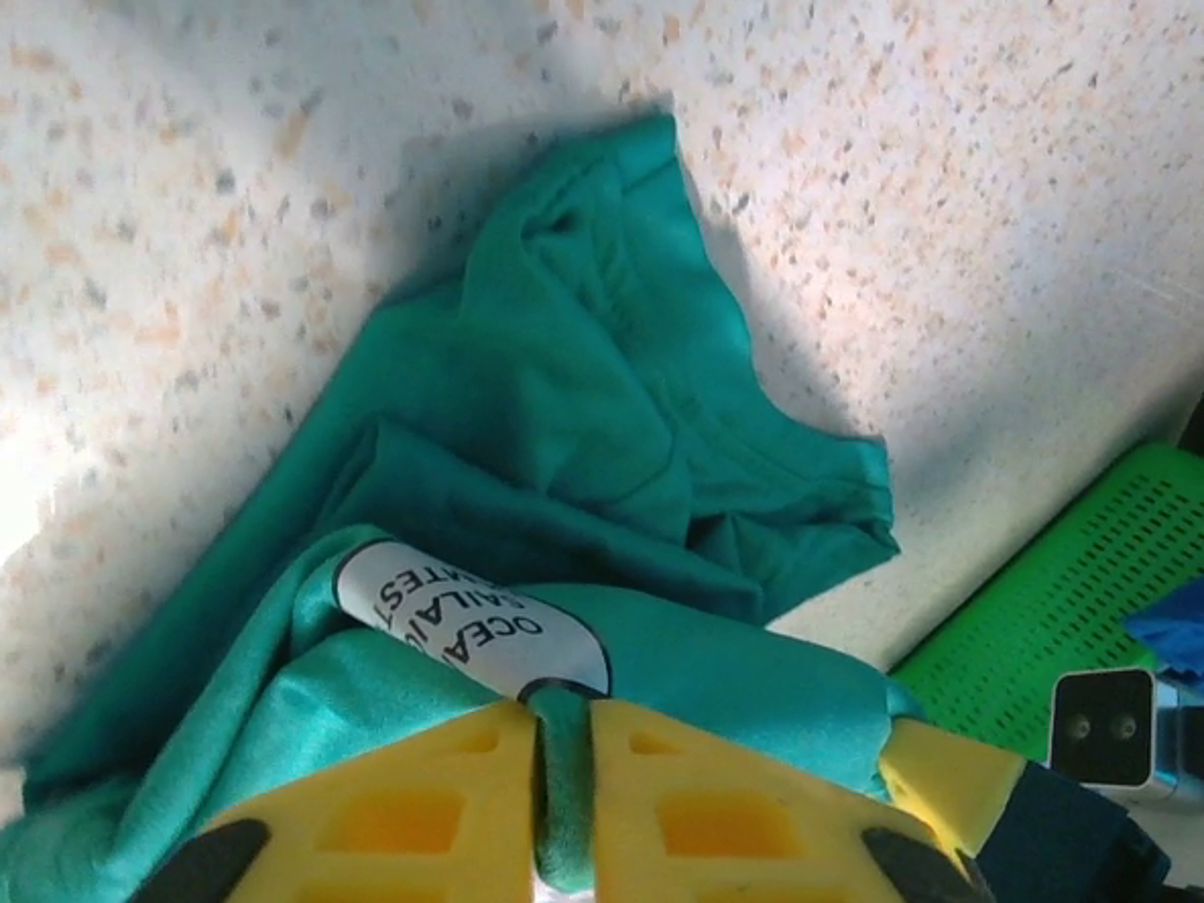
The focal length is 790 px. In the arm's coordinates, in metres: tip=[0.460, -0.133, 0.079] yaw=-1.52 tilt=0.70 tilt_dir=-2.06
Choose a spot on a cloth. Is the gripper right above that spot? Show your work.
Cloth: pixel (550, 419)
Spot straight below the gripper: (469, 612)
Error right in the picture ≈ 0.035 m
Error up in the picture ≈ -0.009 m, ignoring height (the point only appears above the landing spot because of the viewpoint)
Picture right, in the arm's axes = (cos(yaw), sin(yaw)) = (cos(-1.52), sin(-1.52)) = (0.051, -0.999)
Picture up, in the arm's axes = (-sin(yaw), cos(yaw)) = (0.999, 0.051)
Move = error right × picture right + error up × picture up = 0.035 × (0.051, -0.999) + (-0.009) × (0.999, 0.051) = (-0.007, -0.035) m
Goal = tip + move = (0.460, -0.133) + (-0.007, -0.035) = (0.453, -0.168) m
Distance to move = √((-0.007)² + (-0.035)²) = 0.036 m
Lined up (within 0.02 m)? 0.036 ≥ 0.02, so no
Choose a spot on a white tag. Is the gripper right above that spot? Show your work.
White tag: pixel (505, 639)
Spot straight below the gripper: (469, 612)
Error right in the picture ≈ 0.000 m
Error up in the picture ≈ 0.005 m, ignoring height (the point only appears below the landing spot because of the viewpoint)
Picture right, in the arm's axes = (cos(yaw), sin(yaw)) = (cos(-1.52), sin(-1.52)) = (0.051, -0.999)
Picture up, in the arm's axes = (-sin(yaw), cos(yaw)) = (0.999, 0.051)
Move = error right × picture right + error up × picture up = 0.000 × (0.051, -0.999) + 0.005 × (0.999, 0.051) = (0.005, 0.000) m
Goal = tip + move = (0.460, -0.133) + (0.005, 0.000) = (0.465, -0.133) m
Distance to move = √(0.005² + 0.000²) = 0.005 m
Lined up (within 0.02 m)? 0.005 < 0.02, so yes
